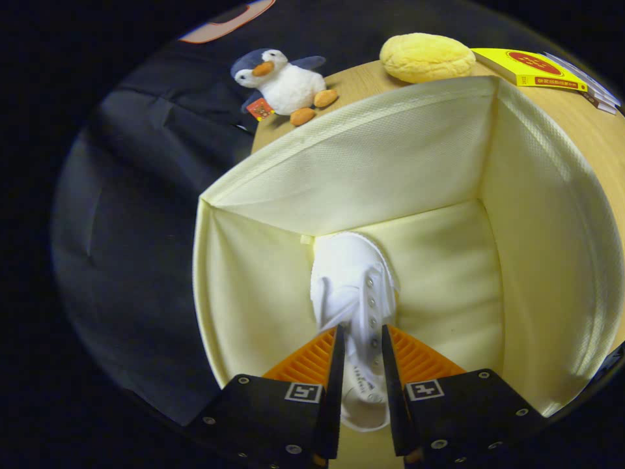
<question>closest to cam between pixel (403, 205) and pixel (448, 176)?</question>
<answer>pixel (448, 176)</answer>
<question>How far back from the lens is pixel (432, 261) (cm)? Round it.</question>
<answer>19 cm</answer>
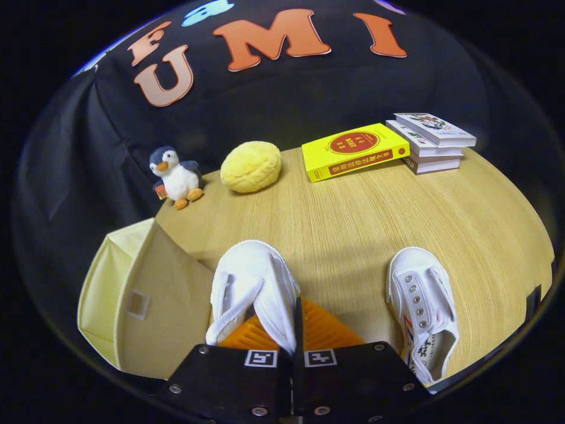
<question>closest to cam between the wooden table @ (378, 218) and pixel (340, 82)?</question>
<answer>the wooden table @ (378, 218)</answer>
<question>How far back from the lens is the penguin plush @ (176, 176) (cm)? Round it.</question>
<answer>53 cm</answer>
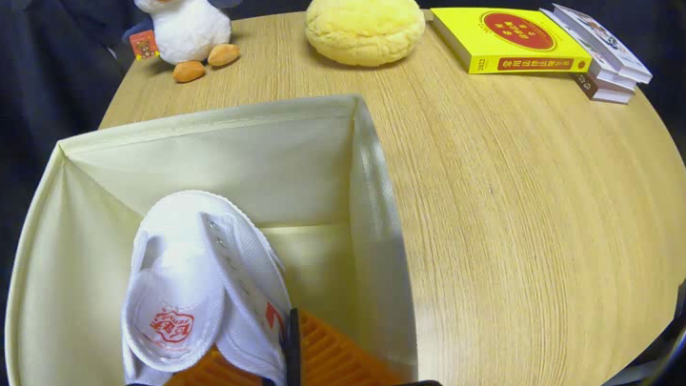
<question>closest to cam between the wooden bench @ (518, 212) and the open storage box @ (61, 288)?</question>
<answer>the open storage box</answer>
<question>How far back from the lens is the plush penguin @ (180, 19) (cm)? Round it.</question>
<answer>32 cm</answer>
